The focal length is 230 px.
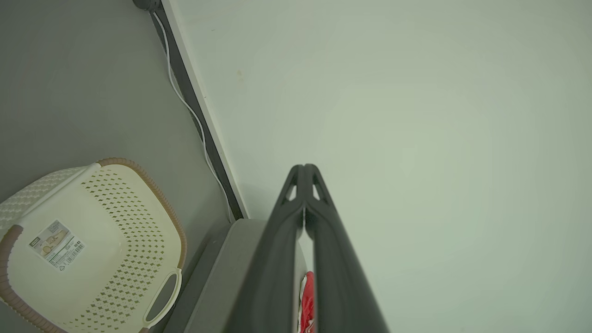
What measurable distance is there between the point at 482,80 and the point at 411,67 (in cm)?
11.3

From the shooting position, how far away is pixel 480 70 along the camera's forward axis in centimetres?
34.1

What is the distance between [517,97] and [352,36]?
0.942 ft

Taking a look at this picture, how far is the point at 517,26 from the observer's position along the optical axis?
315 mm

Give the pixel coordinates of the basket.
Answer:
[139,217]

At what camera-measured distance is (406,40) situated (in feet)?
1.132

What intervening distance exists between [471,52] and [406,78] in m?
0.100

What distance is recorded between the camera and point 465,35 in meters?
0.327

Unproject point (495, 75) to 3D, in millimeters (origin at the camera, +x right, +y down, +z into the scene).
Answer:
(314, -133, 340)

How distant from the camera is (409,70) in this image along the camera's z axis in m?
0.359

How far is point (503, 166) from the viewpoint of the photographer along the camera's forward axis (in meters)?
0.404

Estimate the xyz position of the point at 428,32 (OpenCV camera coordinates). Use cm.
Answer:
(20.3, -19.5, 33.5)

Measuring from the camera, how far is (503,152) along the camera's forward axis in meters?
0.391

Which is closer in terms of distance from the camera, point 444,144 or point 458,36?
point 458,36

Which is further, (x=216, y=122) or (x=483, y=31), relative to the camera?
(x=216, y=122)

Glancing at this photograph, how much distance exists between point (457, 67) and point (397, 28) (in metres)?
0.112

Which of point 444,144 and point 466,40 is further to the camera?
point 444,144

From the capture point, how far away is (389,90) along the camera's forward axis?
378 millimetres
